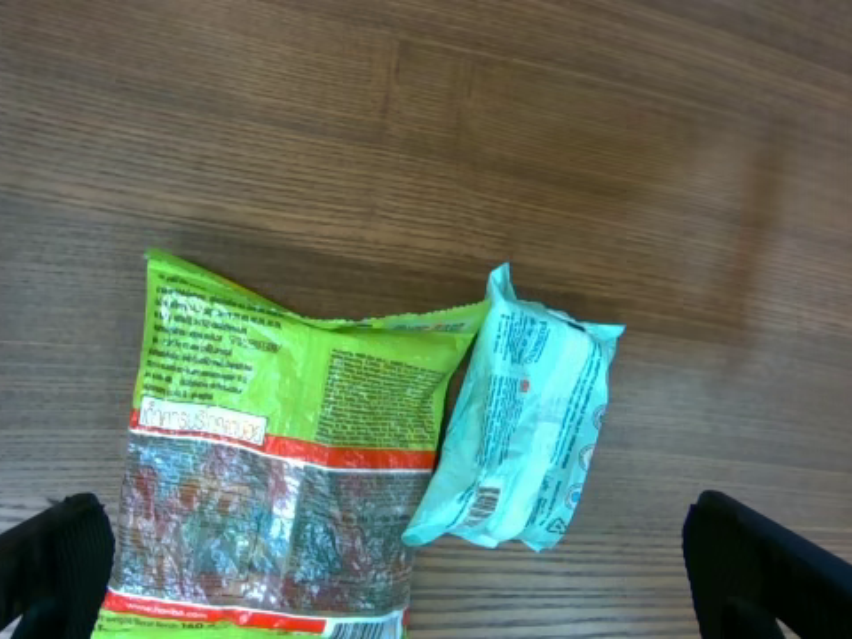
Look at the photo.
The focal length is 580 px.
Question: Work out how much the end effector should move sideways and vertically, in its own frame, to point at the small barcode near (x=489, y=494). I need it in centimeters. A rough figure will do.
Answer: Right by 4 cm, then down by 10 cm.

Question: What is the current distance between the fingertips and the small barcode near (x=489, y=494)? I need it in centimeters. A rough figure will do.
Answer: 16 cm.

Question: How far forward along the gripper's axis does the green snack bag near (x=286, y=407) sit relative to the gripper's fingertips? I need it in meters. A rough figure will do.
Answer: 0.12 m.

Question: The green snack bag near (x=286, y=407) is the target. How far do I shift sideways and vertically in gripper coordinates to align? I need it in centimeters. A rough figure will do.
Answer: Left by 5 cm, then down by 6 cm.

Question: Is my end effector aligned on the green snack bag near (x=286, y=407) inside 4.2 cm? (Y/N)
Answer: N.

